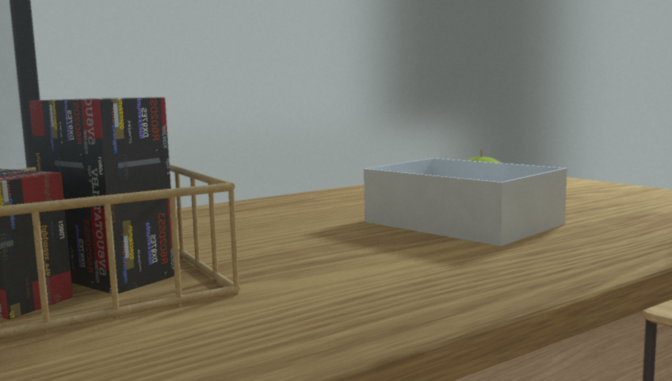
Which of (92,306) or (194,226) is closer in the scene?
(92,306)

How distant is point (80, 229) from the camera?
550 mm

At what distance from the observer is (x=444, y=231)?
71.2 cm

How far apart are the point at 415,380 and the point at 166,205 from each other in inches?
10.96

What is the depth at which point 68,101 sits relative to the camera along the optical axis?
1.750ft

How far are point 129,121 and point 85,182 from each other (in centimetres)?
6.3

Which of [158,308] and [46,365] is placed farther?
[158,308]

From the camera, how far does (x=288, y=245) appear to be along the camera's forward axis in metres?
0.69

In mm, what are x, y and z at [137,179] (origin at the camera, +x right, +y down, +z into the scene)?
(-167, -9, 543)

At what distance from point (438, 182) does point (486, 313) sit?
25.8 centimetres

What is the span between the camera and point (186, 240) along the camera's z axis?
72.1 centimetres

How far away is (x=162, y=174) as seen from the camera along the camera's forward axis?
0.56 meters

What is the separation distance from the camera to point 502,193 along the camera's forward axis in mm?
654

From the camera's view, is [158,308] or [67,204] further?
[158,308]

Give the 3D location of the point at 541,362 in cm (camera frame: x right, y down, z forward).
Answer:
(78.6, 65.6, 246.8)

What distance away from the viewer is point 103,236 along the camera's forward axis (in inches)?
20.90

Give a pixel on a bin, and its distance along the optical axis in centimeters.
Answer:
[467, 198], 68.4 centimeters

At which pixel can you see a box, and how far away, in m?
(110,165), 0.521 m

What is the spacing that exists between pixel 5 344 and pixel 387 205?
445 mm
